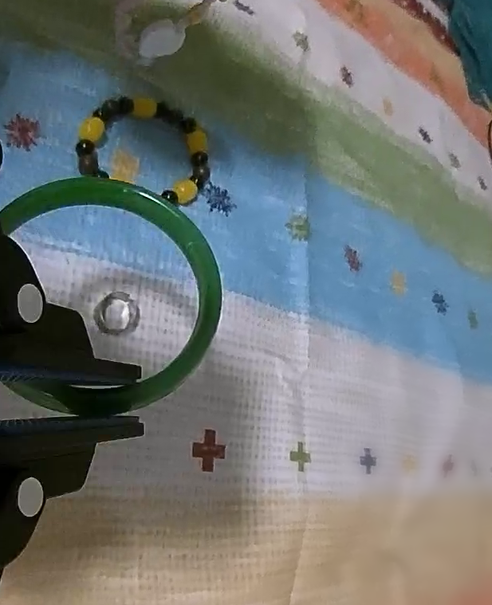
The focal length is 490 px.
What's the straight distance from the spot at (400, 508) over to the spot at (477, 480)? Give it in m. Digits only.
0.131
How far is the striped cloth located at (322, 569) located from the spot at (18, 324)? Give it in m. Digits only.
0.246
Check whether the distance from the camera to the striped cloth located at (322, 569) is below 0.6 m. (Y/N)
Y
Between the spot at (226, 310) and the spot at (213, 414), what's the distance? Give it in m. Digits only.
0.056
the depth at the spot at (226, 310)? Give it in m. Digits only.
0.258
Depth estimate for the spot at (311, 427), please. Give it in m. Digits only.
0.272
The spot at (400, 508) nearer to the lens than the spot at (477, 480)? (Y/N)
Y
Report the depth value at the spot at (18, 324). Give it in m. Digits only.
0.075
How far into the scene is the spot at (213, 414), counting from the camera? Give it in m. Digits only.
0.236
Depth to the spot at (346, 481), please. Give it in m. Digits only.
0.278
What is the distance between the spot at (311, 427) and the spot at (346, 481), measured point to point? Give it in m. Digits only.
0.044
